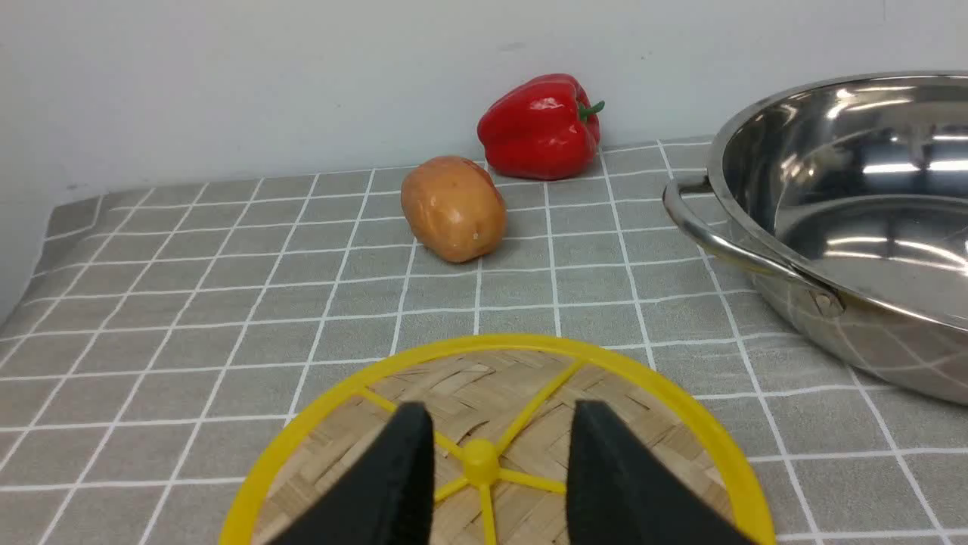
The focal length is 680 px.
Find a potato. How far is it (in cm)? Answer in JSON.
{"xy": [453, 207], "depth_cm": 41.7}
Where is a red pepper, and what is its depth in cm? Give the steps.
Location: (541, 126)
Opposite edges: (476, 127), (599, 127)
Size in pixels = 599 − 476 = 123 px
Physical size ≈ 9.3 cm
Depth = focal length × physical size ÷ size in pixels = 680 × 9.3 ÷ 123 = 51.4 cm
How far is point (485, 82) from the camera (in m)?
0.530
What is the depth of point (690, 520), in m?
0.079
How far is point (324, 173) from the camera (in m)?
0.577
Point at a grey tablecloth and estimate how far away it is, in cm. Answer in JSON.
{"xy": [189, 303], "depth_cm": 44.3}
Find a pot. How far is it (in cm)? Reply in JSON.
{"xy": [854, 228], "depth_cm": 42.6}
